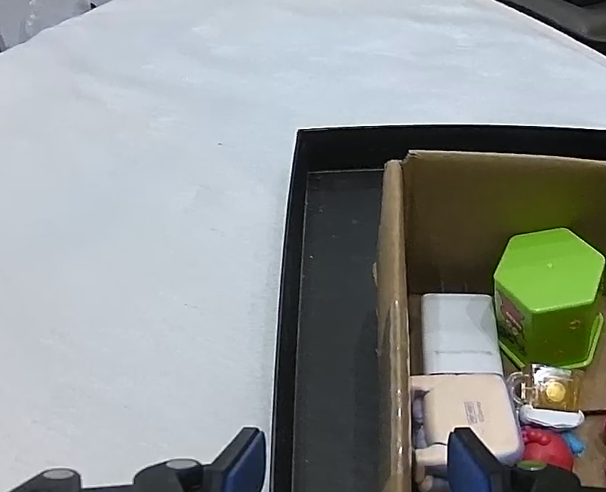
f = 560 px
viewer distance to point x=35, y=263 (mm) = 339
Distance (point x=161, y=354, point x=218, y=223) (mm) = 92
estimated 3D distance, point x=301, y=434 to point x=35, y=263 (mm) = 210
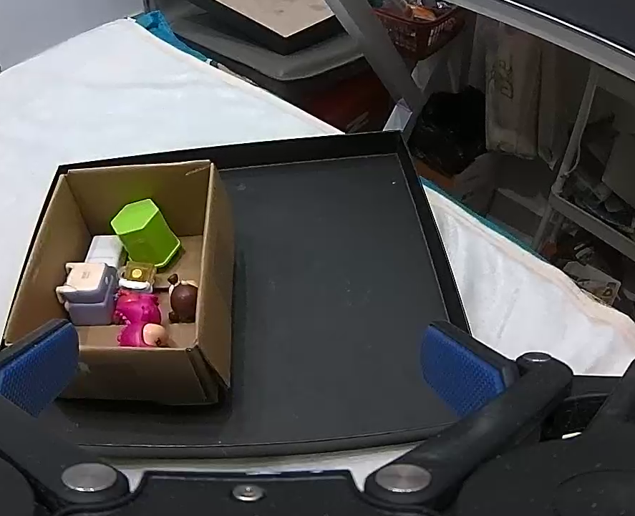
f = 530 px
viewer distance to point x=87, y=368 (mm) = 360
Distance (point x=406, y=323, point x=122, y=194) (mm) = 288
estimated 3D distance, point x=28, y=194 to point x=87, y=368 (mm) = 335
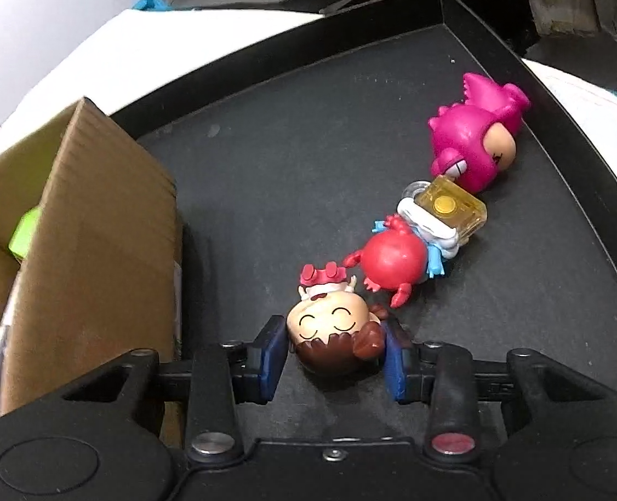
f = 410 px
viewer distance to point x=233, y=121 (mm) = 269
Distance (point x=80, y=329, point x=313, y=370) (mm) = 80
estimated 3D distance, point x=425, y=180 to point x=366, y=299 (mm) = 69
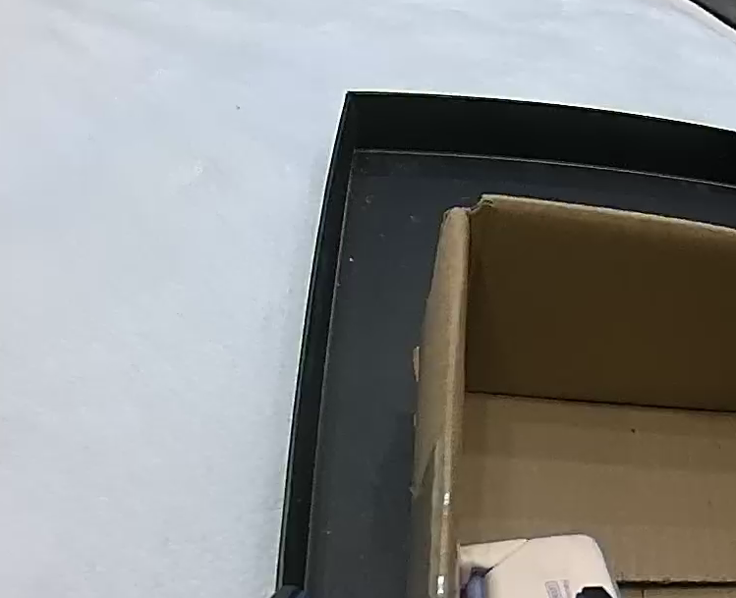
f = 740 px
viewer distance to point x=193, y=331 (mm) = 285
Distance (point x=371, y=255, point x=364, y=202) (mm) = 31
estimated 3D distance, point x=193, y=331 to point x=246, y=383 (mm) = 34
